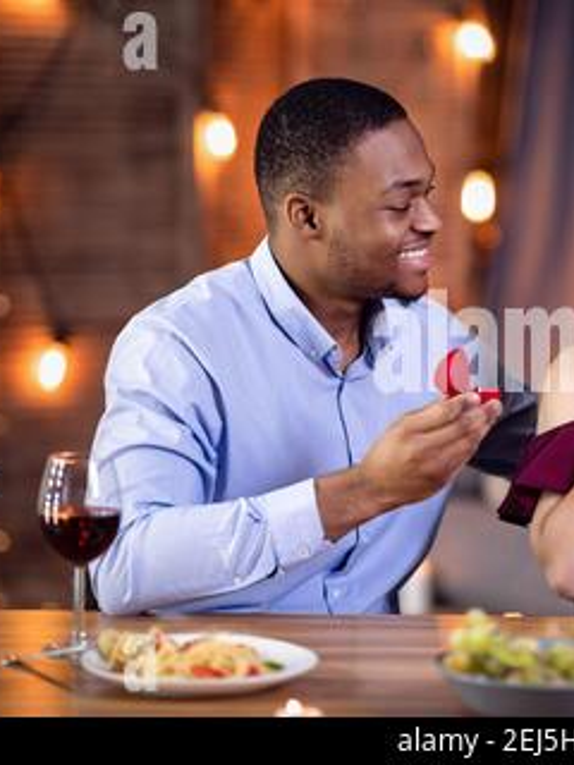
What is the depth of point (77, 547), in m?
1.64
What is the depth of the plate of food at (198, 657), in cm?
148.7
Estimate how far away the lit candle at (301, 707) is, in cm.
140.5
